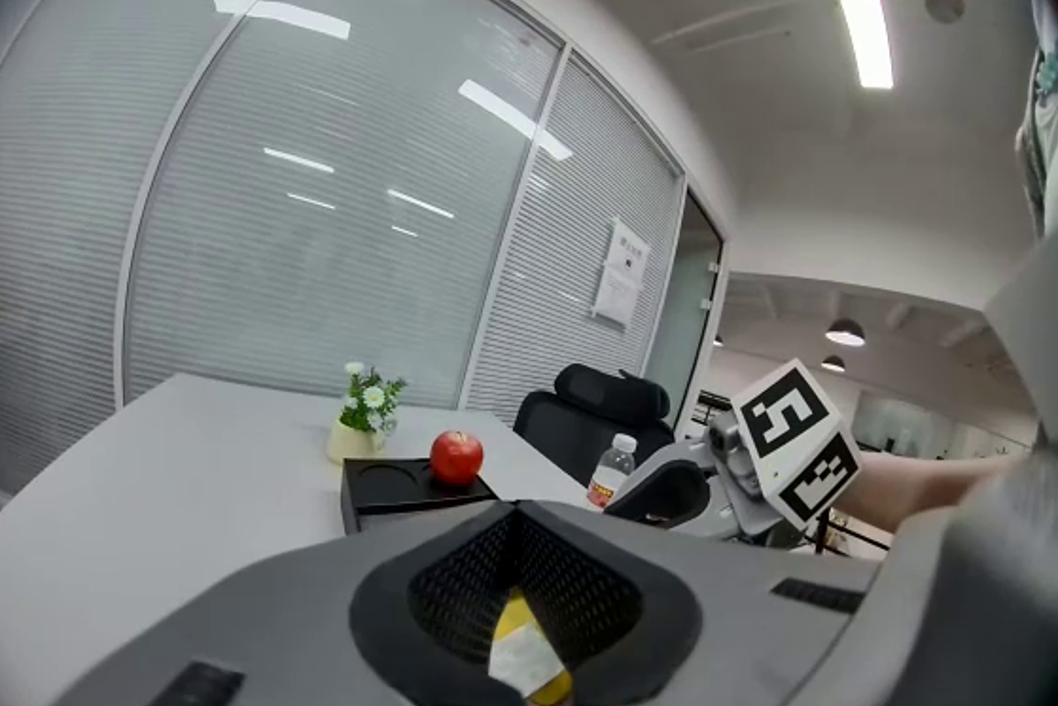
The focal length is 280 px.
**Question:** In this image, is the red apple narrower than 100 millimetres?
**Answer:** Yes.

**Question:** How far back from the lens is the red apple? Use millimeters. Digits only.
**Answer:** 389

